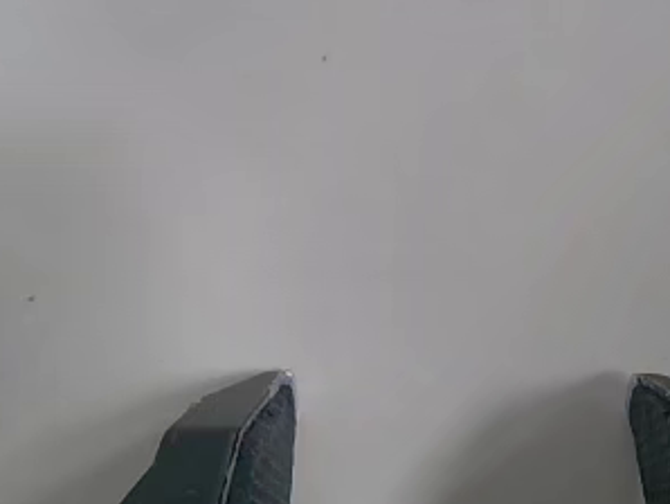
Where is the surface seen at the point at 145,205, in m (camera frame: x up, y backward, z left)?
(0.006, -0.115, 0.024)

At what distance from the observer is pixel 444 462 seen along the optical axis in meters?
0.105

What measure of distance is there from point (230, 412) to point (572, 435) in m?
0.045

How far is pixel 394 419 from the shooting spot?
0.351ft

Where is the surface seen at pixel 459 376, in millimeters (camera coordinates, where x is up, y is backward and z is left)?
(-16, -110, -16)

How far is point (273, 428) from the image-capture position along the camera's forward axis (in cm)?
9.3

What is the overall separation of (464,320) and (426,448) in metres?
0.017

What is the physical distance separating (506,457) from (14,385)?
0.194 ft

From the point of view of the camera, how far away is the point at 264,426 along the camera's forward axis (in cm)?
8.8

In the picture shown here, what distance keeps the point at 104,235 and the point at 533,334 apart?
5.5 cm

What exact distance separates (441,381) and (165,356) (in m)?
0.034

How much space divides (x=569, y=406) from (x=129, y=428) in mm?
53

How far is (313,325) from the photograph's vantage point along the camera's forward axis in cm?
11.1

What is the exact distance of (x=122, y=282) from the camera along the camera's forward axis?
0.112 metres

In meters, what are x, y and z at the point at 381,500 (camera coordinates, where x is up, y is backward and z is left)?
(-0.029, -0.103, -0.005)

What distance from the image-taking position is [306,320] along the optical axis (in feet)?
0.365

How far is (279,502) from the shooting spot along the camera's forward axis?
9.1cm

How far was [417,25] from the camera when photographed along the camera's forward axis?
13.5 cm
